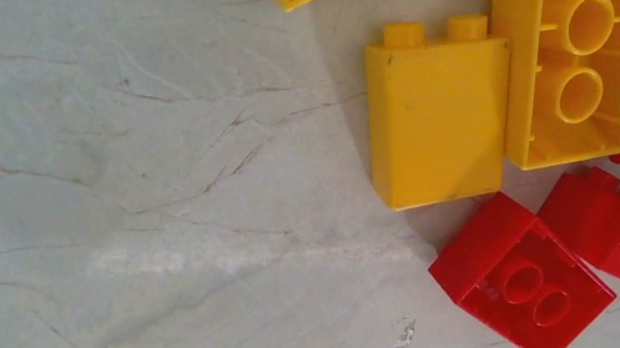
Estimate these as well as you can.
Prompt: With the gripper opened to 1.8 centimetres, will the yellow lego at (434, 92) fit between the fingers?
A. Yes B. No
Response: B.

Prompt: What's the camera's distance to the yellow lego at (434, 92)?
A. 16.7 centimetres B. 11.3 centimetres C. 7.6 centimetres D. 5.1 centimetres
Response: B.

